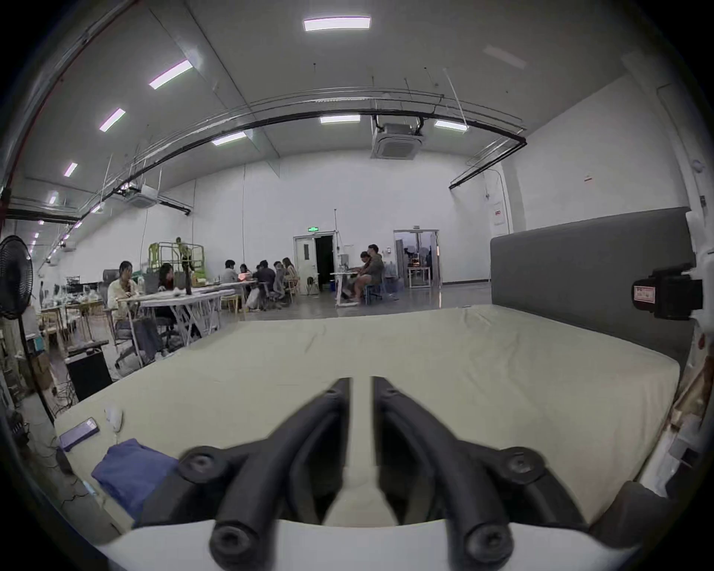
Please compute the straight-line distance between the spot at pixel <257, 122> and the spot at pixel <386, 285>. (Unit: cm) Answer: 529
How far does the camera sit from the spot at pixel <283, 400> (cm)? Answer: 49
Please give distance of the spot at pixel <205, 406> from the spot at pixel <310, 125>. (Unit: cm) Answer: 708
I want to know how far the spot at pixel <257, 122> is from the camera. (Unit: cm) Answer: 289
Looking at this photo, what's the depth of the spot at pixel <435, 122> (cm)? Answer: 496
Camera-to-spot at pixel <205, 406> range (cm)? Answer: 42
